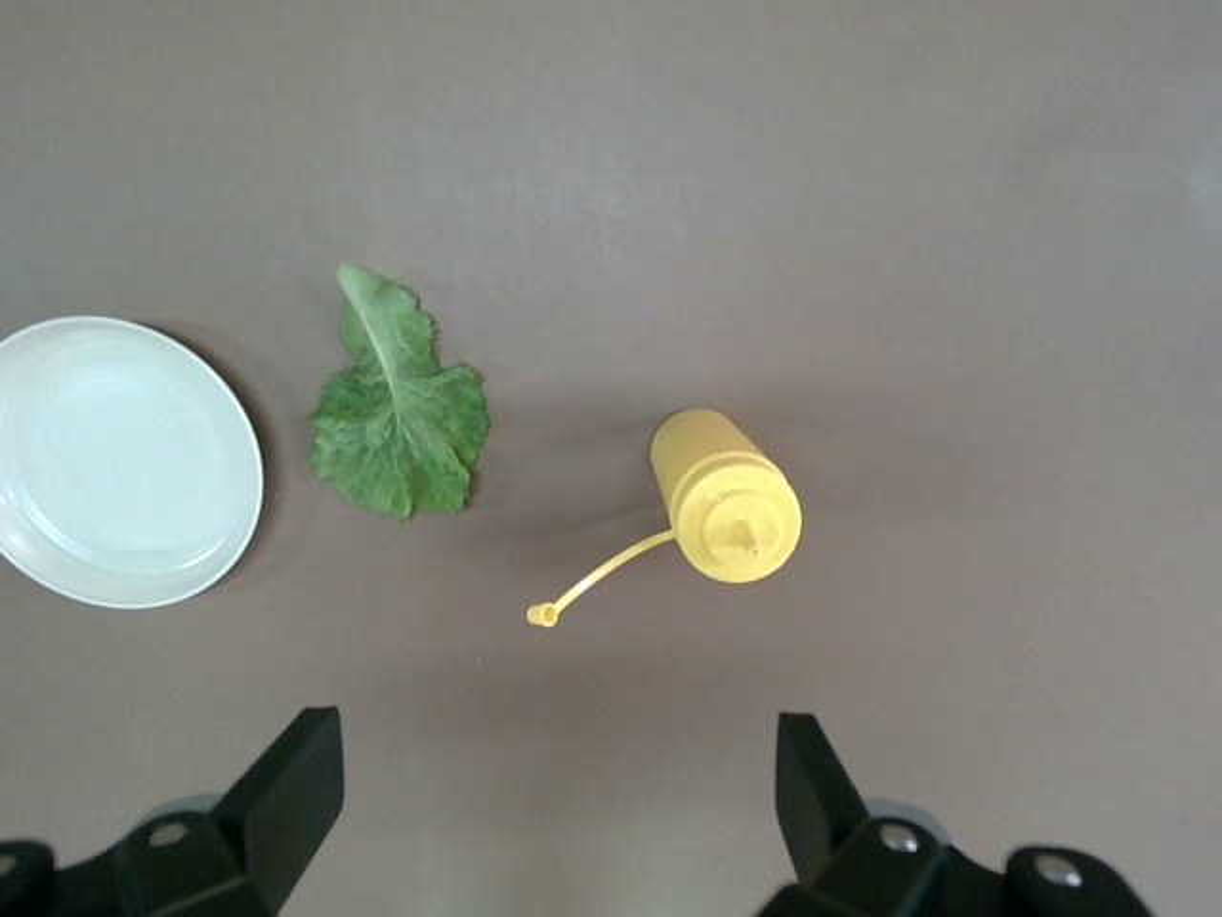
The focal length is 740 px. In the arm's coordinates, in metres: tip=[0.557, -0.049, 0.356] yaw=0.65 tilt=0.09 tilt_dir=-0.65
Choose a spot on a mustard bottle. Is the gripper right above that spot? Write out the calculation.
Mustard bottle: pixel (728, 497)
Spot straight below the gripper: (582, 443)
Error right in the image: about 0.071 m
Error up in the image: about 0.003 m
Image right, in the arm's axes = (cos(yaw), sin(yaw)) = (cos(0.65), sin(0.65)) = (0.796, 0.605)
Image up, in the arm's axes = (-sin(yaw), cos(yaw)) = (-0.605, 0.796)
Move = error right * image right + error up * image up = 0.071 * (0.796, 0.605) + 0.003 * (-0.605, 0.796) = (0.055, 0.045) m
Goal = tip + move = (0.557, -0.049) + (0.055, 0.045) = (0.612, -0.004) m
Distance to move = sqrt(0.055^2 + 0.045^2) = 0.071 m
Lined up (within 0.02 m)? 0.071 >= 0.02, so no
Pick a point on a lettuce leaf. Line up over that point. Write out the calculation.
Lettuce leaf: pixel (396, 407)
Spot straight below the gripper: (582, 443)
Error right in the image: about -0.122 m
Error up in the image: about 0.029 m
Image right, in the arm's axes = (cos(yaw), sin(yaw)) = (cos(0.65), sin(0.65)) = (0.796, 0.605)
Image up, in the arm's axes = (-sin(yaw), cos(yaw)) = (-0.605, 0.796)
Move = error right * image right + error up * image up = -0.122 * (0.796, 0.605) + 0.029 * (-0.605, 0.796) = (-0.115, -0.051) m
Goal = tip + move = (0.557, -0.049) + (-0.115, -0.051) = (0.442, -0.100) m
Distance to move = sqrt((-0.115)^2 + (-0.051)^2) = 0.126 m
Lined up before the move (within 0.02 m)? 0.126 >= 0.02, so no
